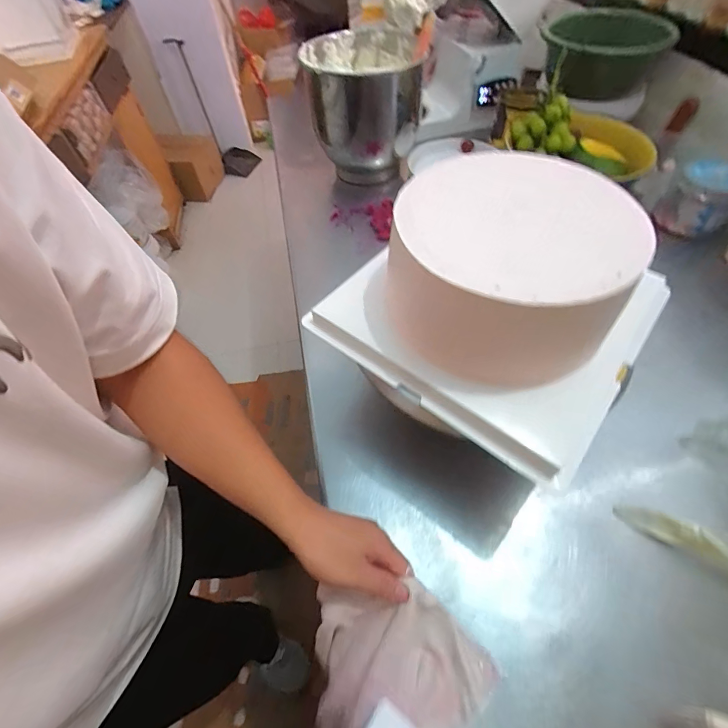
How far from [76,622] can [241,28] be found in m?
2.616

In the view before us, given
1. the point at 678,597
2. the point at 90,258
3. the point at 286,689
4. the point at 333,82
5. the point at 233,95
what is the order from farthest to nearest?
the point at 233,95 → the point at 286,689 → the point at 333,82 → the point at 678,597 → the point at 90,258

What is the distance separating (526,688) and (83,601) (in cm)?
36.7

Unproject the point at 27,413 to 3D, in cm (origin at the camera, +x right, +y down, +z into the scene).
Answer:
(-17.5, 2.6, 19.5)

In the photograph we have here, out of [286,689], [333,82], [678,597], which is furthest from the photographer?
[286,689]

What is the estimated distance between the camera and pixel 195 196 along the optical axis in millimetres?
2062

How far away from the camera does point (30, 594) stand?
206 mm

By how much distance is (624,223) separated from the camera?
363 millimetres

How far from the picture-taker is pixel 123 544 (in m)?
0.280

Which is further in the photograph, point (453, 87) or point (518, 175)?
point (453, 87)

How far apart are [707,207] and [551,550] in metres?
0.630

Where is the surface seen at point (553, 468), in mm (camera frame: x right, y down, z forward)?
(149, 82, 292)

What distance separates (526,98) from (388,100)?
314mm

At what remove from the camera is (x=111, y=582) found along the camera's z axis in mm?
266

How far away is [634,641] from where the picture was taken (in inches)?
13.55

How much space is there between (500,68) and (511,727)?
41.30 inches

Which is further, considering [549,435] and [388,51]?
[388,51]

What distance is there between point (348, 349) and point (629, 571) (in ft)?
1.183

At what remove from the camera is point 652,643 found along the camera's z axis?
342 millimetres

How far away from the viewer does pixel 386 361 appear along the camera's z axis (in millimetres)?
356

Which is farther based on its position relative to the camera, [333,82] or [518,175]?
[333,82]

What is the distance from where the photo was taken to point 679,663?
33.2cm

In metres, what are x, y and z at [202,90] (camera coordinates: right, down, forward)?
(-0.790, -1.342, 1.833)
